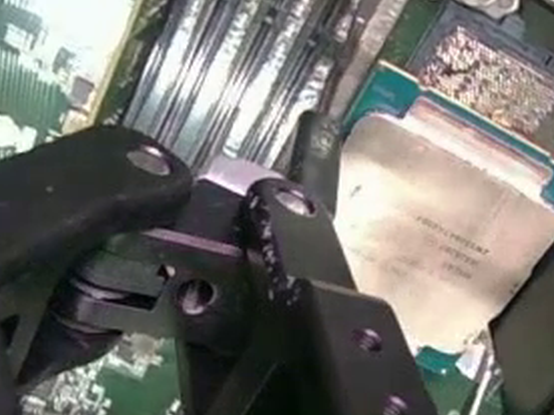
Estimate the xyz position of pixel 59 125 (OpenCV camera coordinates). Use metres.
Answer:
(-0.051, -0.019, 0.198)

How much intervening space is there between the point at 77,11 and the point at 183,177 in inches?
3.46

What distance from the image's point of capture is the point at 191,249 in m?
0.108

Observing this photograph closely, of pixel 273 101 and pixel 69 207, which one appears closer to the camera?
pixel 69 207

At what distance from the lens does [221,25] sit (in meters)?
0.179

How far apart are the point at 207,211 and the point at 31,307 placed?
0.107 feet

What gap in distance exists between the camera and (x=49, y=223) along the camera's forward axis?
92 mm

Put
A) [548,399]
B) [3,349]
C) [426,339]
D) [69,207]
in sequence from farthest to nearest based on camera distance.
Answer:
[426,339]
[548,399]
[69,207]
[3,349]

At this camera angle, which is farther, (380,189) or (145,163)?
(380,189)

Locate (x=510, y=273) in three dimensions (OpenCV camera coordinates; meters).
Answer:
(0.045, 0.013, 0.147)

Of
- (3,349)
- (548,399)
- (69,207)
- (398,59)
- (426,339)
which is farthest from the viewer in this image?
(398,59)

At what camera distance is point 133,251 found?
0.347ft

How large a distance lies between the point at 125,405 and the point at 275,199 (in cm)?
14.2

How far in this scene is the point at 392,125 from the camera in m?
0.138

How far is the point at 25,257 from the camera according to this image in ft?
0.282

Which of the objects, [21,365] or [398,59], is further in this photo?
[398,59]

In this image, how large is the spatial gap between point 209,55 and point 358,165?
2.22 inches

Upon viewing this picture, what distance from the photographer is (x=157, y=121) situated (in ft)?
0.629

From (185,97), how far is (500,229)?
3.20 inches

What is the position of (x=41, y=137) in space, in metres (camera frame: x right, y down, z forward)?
(-0.056, -0.017, 0.201)

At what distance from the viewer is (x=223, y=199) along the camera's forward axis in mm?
123

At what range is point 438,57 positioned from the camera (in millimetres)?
174
